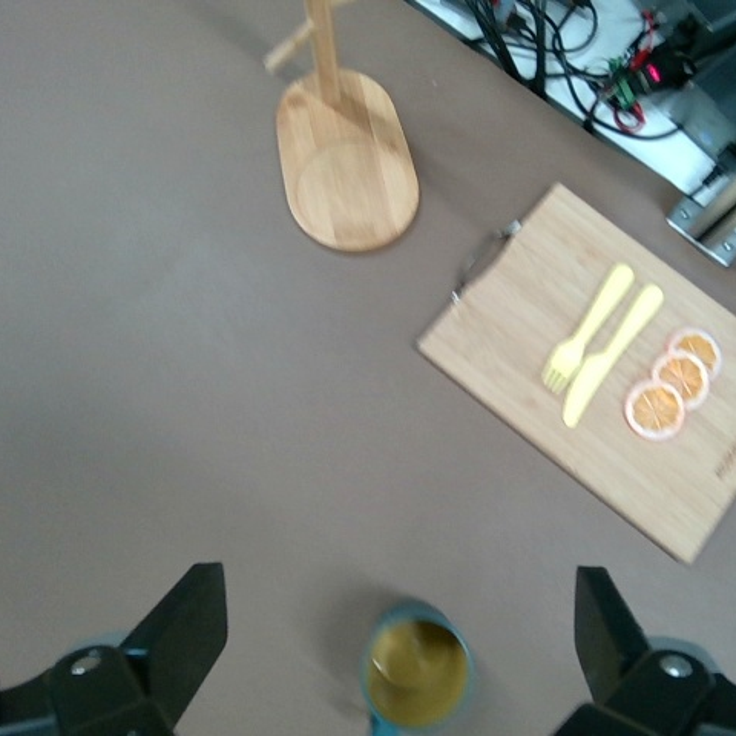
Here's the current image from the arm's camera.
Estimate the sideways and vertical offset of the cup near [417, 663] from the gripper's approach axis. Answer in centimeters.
left 0.7 centimeters and down 22.2 centimeters

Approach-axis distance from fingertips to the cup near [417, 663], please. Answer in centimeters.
33.8 centimeters

